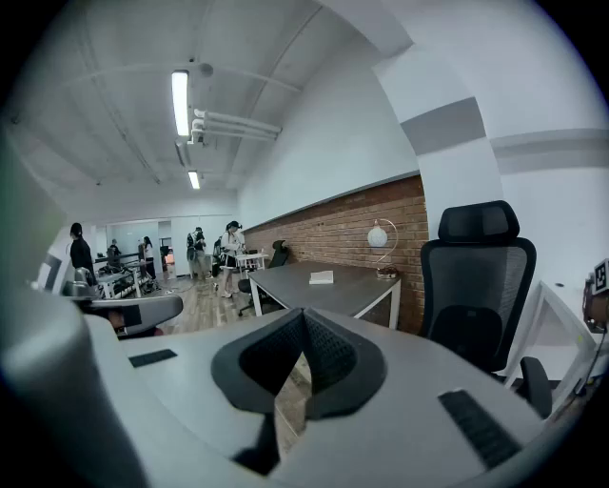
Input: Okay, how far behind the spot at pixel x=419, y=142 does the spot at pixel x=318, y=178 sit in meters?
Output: 0.83 m.
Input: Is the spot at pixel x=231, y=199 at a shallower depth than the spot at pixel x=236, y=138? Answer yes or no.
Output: No.
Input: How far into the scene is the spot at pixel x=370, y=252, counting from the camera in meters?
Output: 1.15 m.
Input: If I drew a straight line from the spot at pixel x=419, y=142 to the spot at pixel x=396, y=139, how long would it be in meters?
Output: 0.23 m.
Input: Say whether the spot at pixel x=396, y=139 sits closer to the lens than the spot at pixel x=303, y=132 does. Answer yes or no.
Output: Yes.
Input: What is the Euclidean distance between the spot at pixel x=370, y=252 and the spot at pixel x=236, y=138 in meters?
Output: 3.11 m.
